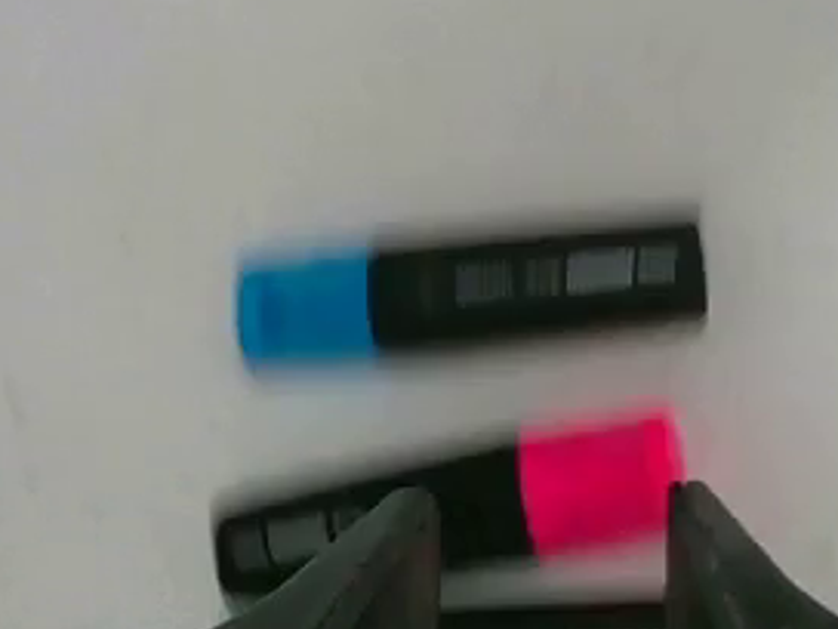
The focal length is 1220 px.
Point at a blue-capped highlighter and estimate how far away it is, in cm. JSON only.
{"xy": [460, 291], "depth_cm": 26.4}
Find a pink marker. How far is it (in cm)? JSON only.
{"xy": [549, 491], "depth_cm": 25.0}
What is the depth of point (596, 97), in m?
0.282
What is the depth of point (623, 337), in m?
0.269
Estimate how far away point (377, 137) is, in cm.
29.1
